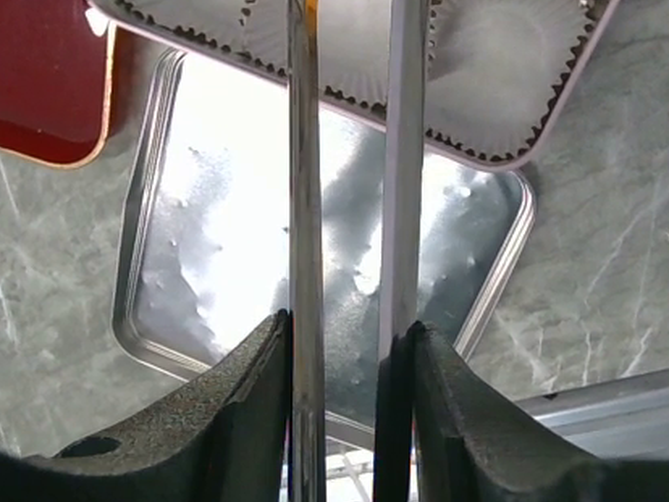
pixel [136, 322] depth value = 37.2 centimeters
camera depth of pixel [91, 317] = 37.9 centimeters
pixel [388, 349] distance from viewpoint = 12.9 centimeters
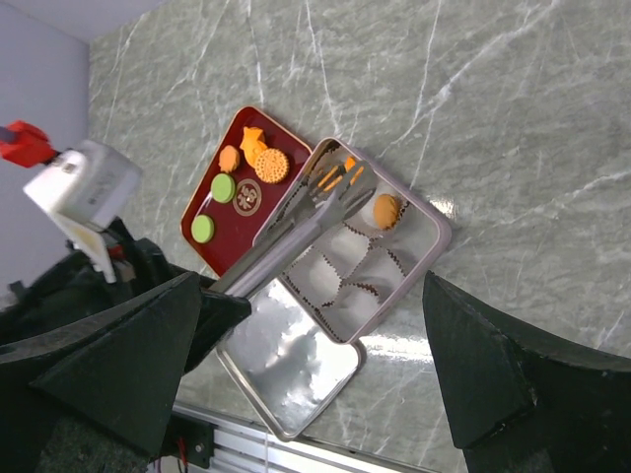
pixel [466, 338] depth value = 10.2 centimeters
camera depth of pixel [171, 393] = 12.2 centimeters
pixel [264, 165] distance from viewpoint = 53.9 centimeters
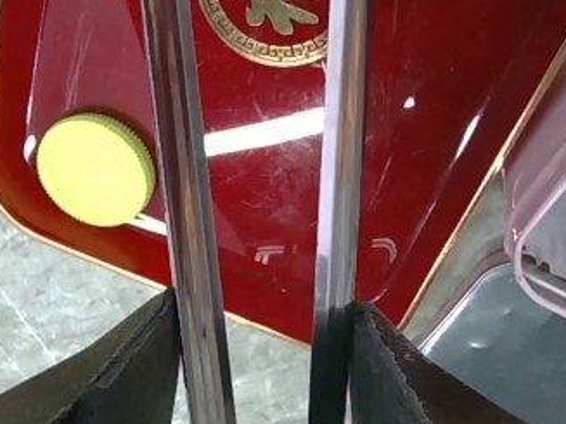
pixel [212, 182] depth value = 25.5 centimeters
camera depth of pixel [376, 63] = 22.0 centimeters
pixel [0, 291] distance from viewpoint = 30.7 centimeters
